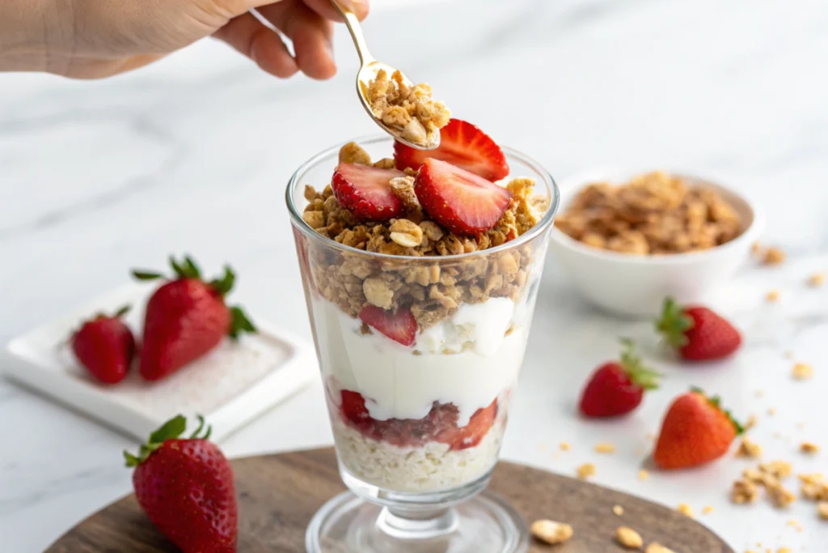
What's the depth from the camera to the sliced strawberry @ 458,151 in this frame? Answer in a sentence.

The estimated depth of the sliced strawberry @ 458,151 from the camera is 53.9 cm.

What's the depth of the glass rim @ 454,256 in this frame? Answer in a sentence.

The estimated depth of the glass rim @ 454,256 from the camera is 49.7 cm.

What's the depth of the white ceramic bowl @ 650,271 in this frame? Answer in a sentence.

The estimated depth of the white ceramic bowl @ 650,271 from the camera is 70.4 cm.

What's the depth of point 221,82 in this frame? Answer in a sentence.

The estimated depth of point 221,82 from the camera is 99.4 cm.

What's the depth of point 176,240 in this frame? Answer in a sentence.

The estimated depth of point 176,240 from the camera is 80.6 cm.

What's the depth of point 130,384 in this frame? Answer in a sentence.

The estimated depth of point 130,384 from the camera is 66.8 cm.

